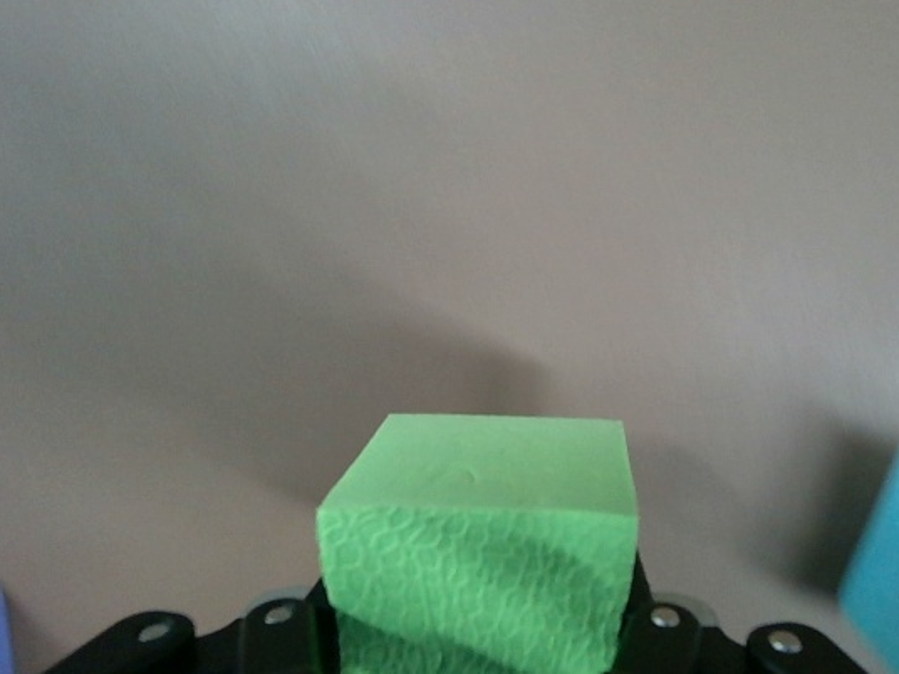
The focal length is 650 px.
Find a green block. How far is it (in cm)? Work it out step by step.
Pixel: (480, 535)
Edge pixels: (322, 570), (631, 570)
Apparent span = 631 - 322 = 309 px
True span ≈ 5.4 cm
Distance from the camera = focal length * true span / apparent span = 650 * 5.4 / 309 = 11.4 cm
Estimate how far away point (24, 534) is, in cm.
22.2
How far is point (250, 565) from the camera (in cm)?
22.3
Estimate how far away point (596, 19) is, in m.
0.196
